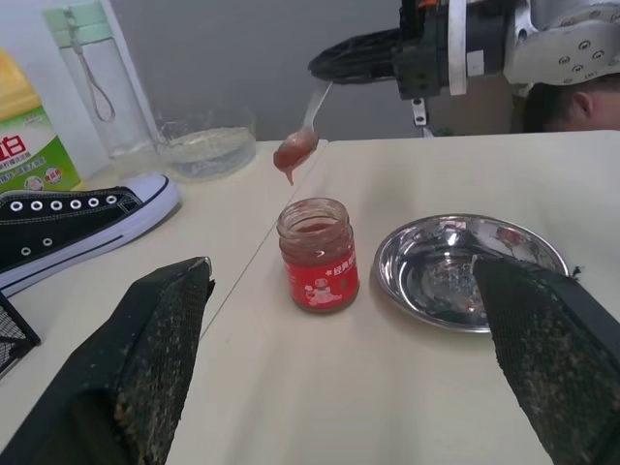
Do you know how wide the jar at pixel (318, 254) is? Answer in centimetres.
5.1 cm
What's the z-distance of the jar at pixel (318, 254) from the camera? Answer in centimetres.
25.9 cm
Estimate the actual length of the jar at pixel (318, 254). Answer in centimetres.
8.5 cm
